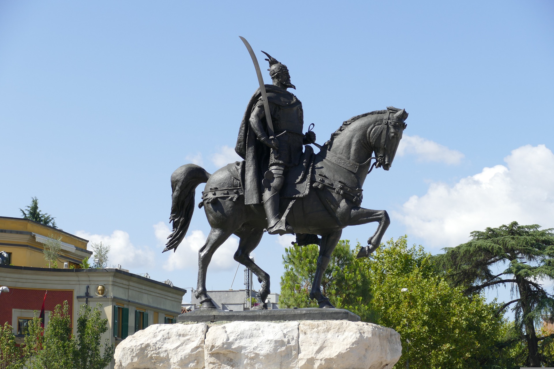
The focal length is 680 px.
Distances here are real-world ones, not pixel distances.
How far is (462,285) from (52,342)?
80.4 feet

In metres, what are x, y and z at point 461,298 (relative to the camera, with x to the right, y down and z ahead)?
(10.15, 6.29, 37.34)

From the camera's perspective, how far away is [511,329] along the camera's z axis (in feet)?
137

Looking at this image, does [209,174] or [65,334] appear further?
[65,334]

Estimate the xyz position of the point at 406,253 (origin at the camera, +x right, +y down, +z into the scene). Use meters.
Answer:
(8.19, 4.39, 42.88)

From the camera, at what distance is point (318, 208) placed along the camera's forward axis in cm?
884

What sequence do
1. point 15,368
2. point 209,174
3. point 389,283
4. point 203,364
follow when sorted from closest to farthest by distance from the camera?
point 203,364, point 209,174, point 15,368, point 389,283

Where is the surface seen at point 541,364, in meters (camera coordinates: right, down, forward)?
(14.77, 10.06, 37.84)

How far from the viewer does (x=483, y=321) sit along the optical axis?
3831 cm

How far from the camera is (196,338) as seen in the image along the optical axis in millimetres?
8234

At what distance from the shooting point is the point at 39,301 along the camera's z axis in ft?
112

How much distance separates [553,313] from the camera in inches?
1510

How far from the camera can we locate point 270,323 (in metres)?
8.02

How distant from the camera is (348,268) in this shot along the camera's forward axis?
1064 inches

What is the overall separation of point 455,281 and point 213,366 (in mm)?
37315

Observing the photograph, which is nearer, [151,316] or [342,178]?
[342,178]

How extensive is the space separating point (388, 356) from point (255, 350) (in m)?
1.55

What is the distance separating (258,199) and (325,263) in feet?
4.05

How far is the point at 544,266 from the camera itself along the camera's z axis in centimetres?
3872

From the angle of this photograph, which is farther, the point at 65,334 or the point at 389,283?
the point at 389,283

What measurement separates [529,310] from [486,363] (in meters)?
4.01

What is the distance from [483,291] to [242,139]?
1429 inches

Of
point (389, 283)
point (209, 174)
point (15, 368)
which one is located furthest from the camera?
point (389, 283)
